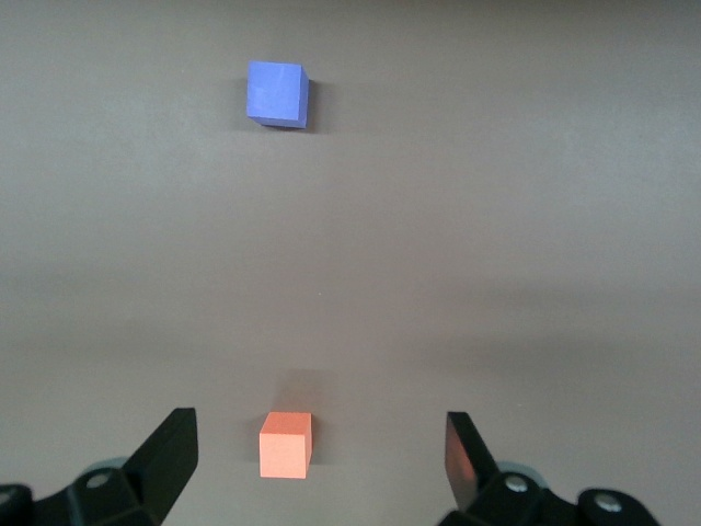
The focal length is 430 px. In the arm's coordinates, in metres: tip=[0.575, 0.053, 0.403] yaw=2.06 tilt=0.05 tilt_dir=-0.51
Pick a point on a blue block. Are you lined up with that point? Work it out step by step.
Blue block: pixel (278, 87)
Where the gripper would land: (354, 266)
Gap right in the image ≈ -0.080 m
Gap up in the image ≈ 0.212 m
Image right, in the arm's axes = (cos(yaw), sin(yaw)) = (cos(2.06), sin(2.06)) = (-0.470, 0.883)
Image up, in the arm's axes = (-sin(yaw), cos(yaw)) = (-0.883, -0.470)
Move = gap right × image right + gap up × image up = -0.080 × (-0.470, 0.883) + 0.212 × (-0.883, -0.470) = (-0.150, -0.170) m
New position = tip + move = (0.575, 0.053) + (-0.150, -0.170) = (0.425, -0.117) m
Length of the move = √((-0.150)² + (-0.170)²) = 0.227 m
Lined up (within 0.02 m)? 0.227 ≥ 0.02, so no
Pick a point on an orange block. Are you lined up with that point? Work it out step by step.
Orange block: pixel (286, 433)
Where the gripper would land: (354, 266)
Gap right in the image ≈ -0.089 m
Gap up in the image ≈ -0.208 m
Image right, in the arm's axes = (cos(yaw), sin(yaw)) = (cos(2.06), sin(2.06)) = (-0.470, 0.883)
Image up, in the arm's axes = (-sin(yaw), cos(yaw)) = (-0.883, -0.470)
Move = gap right × image right + gap up × image up = -0.089 × (-0.470, 0.883) + (-0.208) × (-0.883, -0.470) = (0.225, 0.019) m
New position = tip + move = (0.575, 0.053) + (0.225, 0.019) = (0.800, 0.072) m
Length of the move = √(0.225² + 0.019²) = 0.226 m
Lined up (within 0.02 m)? 0.226 ≥ 0.02, so no
